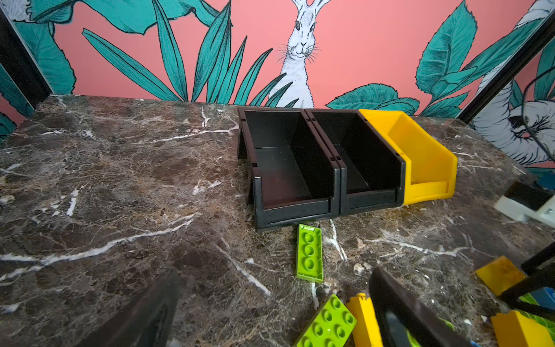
Exercise: find the lateral displacement from the fingertips to the black bins @ (296, 210). (Unit: millimeters) Reply in plain English. That's 34 mm right.
Along the gripper's pointing direction, how far is the fingertip plane from the black bins @ (296, 210) in millimeters? Reply in plain English. I'd say 144 mm.
